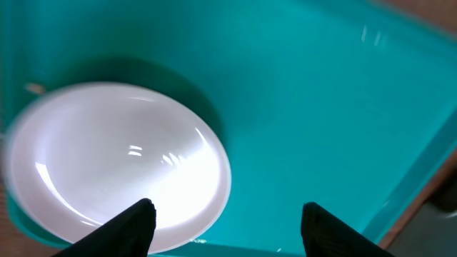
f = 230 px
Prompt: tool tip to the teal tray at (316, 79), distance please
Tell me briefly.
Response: Roughly 18.0 cm.

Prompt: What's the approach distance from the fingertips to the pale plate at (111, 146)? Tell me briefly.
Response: About 11.4 cm along the axis.

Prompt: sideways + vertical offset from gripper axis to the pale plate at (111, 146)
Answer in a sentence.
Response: The gripper should go 10.9 cm to the left and 3.6 cm down.

